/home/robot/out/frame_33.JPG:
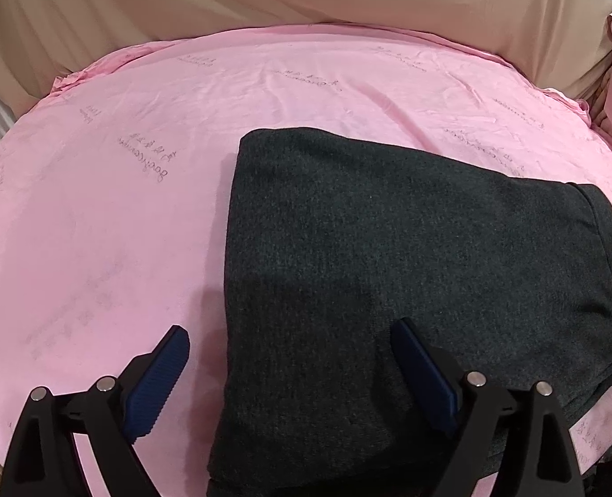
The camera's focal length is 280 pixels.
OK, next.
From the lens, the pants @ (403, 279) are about 11.8 cm away.
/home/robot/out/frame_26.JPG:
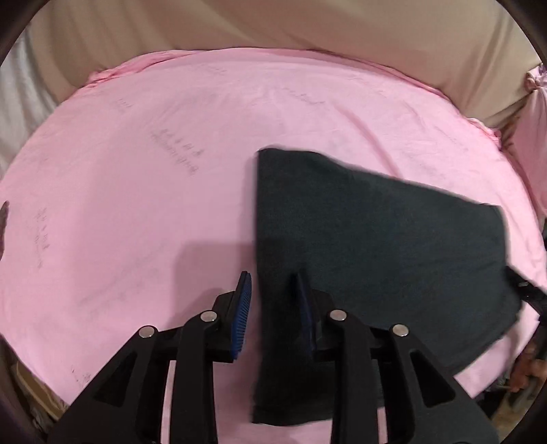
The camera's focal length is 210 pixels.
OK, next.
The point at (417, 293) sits 13.7 cm from the camera.
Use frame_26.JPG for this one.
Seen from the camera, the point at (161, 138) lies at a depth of 22.8 cm.
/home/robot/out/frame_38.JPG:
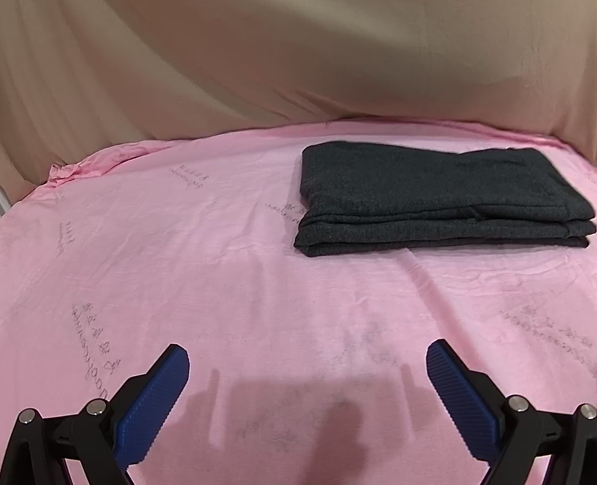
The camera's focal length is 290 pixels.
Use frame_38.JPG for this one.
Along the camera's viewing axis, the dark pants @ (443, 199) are 21.0 cm out.
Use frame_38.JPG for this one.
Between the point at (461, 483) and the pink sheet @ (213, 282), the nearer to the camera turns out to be the point at (461, 483).
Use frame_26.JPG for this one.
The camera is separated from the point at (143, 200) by 17.7 cm.
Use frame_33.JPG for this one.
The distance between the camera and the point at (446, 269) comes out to 12.1 cm.
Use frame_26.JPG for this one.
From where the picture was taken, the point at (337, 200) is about 17.6 cm away.
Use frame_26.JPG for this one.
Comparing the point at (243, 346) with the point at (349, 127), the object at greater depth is the point at (349, 127).
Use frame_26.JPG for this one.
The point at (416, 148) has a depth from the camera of 25.5 cm.
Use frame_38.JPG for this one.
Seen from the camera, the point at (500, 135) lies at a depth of 39.2 cm.
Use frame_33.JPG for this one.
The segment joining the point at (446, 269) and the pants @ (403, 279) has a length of 2.5 cm.
